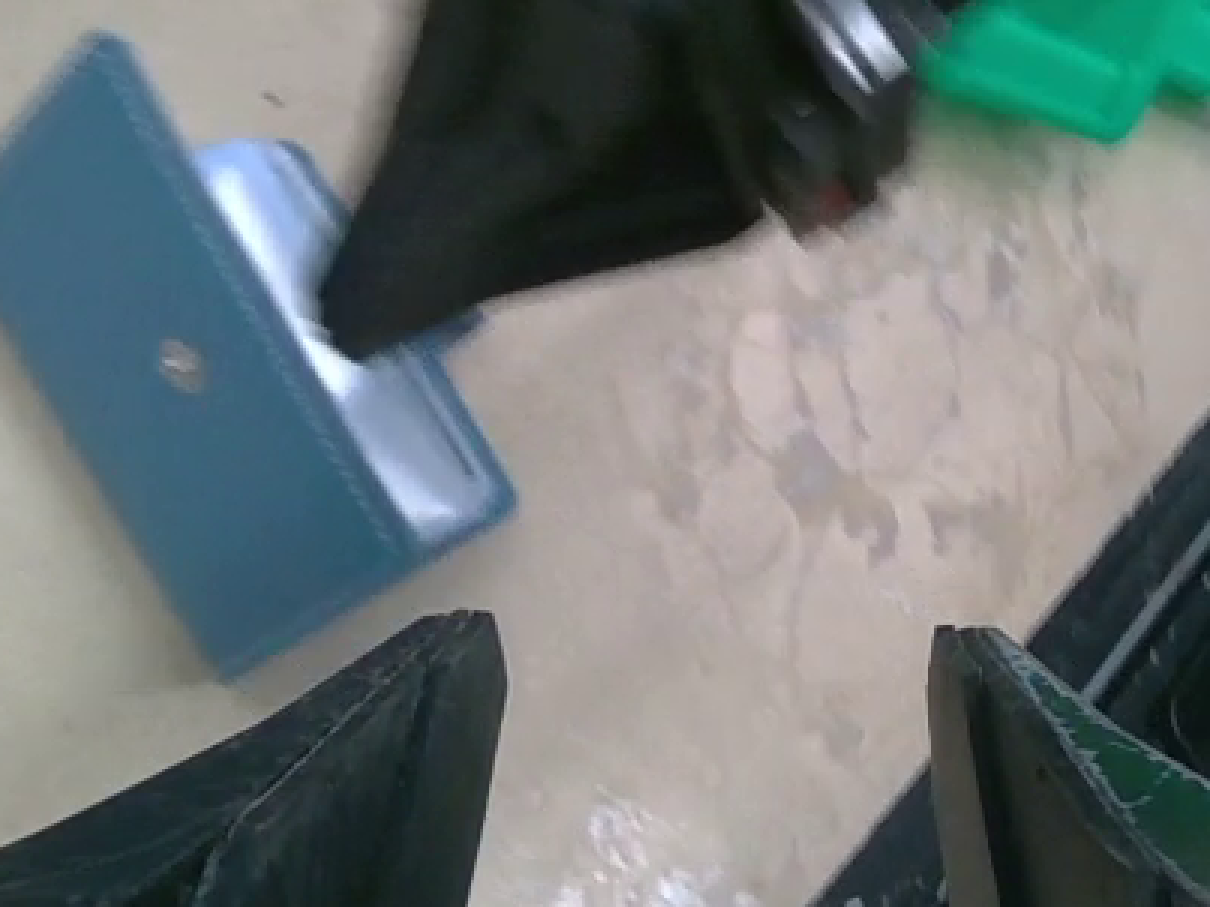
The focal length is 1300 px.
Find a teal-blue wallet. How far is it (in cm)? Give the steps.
Pixel: (295, 470)
Endpoints: (64, 64), (391, 583)
Size in the image = sqrt((391 - 64)**2 + (583 - 64)**2) = 613 px
Physical size ~ 10.2 cm
Distance = focal length * physical size / size in the image = 1300 * 10.2 / 613 = 21.6 cm
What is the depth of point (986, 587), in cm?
41.1
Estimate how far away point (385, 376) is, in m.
0.281
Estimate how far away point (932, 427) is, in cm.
41.7
